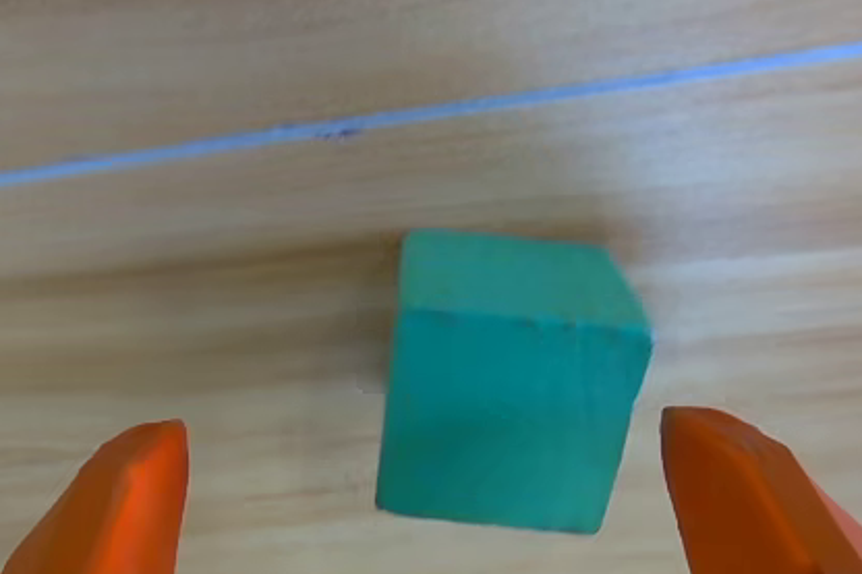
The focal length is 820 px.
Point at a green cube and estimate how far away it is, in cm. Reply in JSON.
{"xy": [512, 384], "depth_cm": 13.0}
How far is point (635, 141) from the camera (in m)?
0.15
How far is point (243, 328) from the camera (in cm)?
17.3
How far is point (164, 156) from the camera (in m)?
0.16
